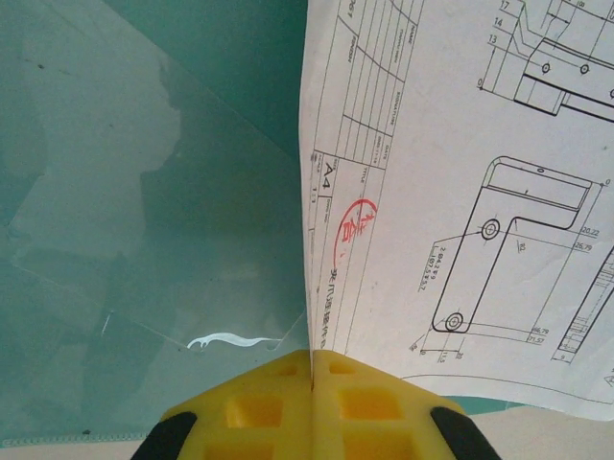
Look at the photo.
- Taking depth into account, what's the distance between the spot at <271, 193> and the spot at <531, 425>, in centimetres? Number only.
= 18.5
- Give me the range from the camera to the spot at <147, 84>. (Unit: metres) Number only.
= 0.106
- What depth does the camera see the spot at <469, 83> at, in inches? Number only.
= 4.6
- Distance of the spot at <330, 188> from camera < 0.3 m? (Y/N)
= Y
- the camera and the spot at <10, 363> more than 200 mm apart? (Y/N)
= N
